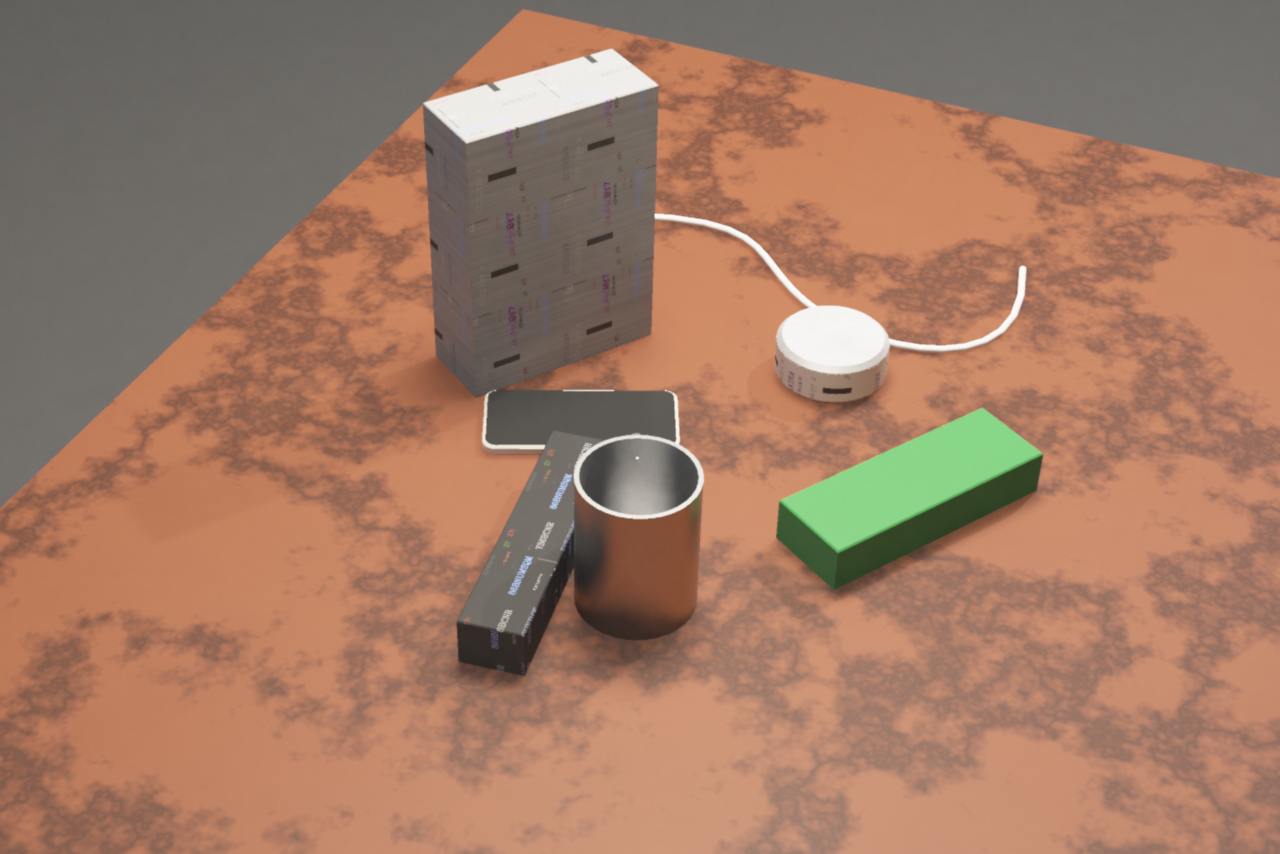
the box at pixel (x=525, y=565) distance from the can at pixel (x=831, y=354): 1.1 ft
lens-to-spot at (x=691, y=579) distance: 4.3 ft
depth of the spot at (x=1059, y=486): 4.8 ft
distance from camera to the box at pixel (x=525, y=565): 4.4 ft
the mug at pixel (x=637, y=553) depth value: 4.2 ft
